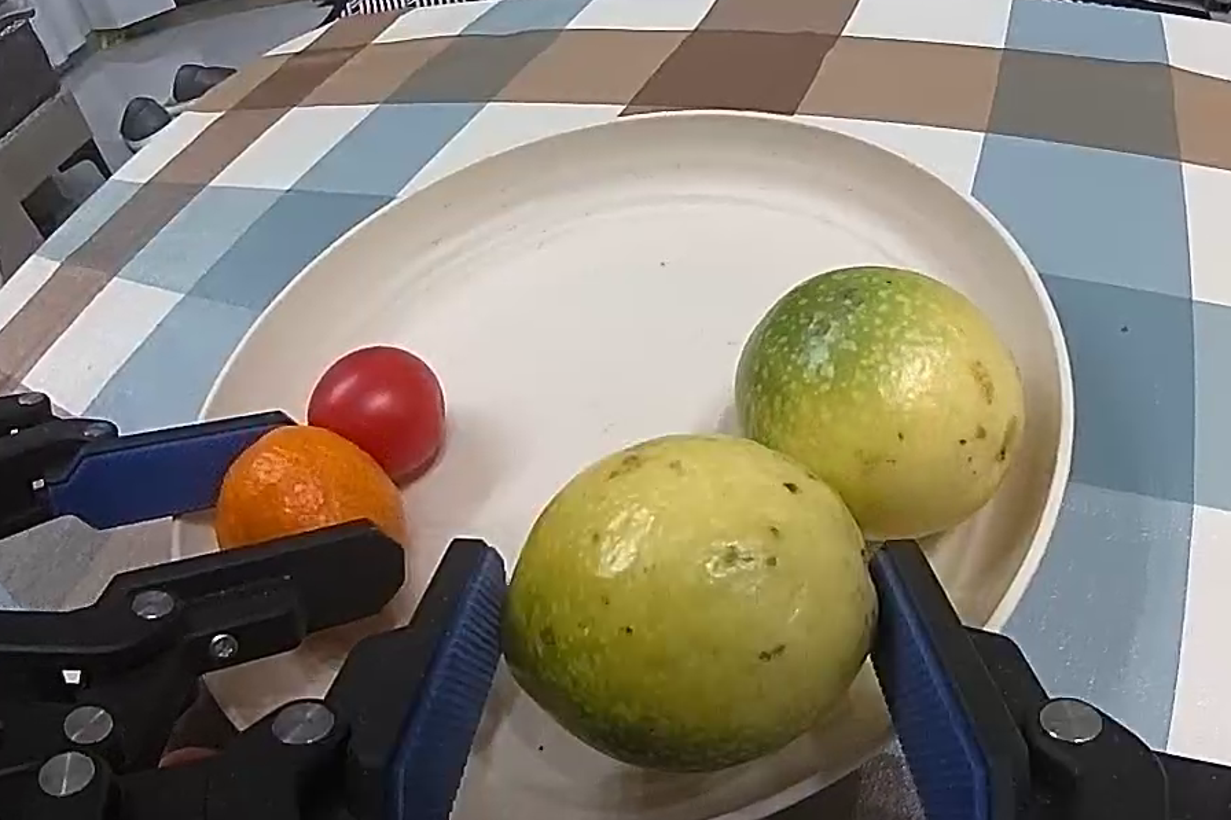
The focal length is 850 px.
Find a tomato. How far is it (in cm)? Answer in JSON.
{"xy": [378, 410], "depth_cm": 18.1}
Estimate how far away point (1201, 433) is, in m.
0.18
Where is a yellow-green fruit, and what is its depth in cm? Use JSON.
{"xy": [687, 602], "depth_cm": 9.9}
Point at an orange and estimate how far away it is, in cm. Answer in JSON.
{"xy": [305, 492], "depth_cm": 14.9}
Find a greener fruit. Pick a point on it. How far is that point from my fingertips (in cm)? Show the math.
Where the fingertips would meet: at (692, 587), depth ~ 12.9 cm
Greener fruit: at (879, 399), depth ~ 13.8 cm
Forward = object depth - fingertip depth = 13.8 - 12.9 = 0.9 cm
Right of the fingertips ~ 3.1 cm
Down from the fingertips ~ -2.9 cm
Straight-line distance = sqrt(forward**2 + right**2 + down**2) = sqrt(0.9**2 + 3.1**2 + (-2.9)**2) = 4.3 cm
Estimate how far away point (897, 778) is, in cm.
14.1
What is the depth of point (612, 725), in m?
0.10
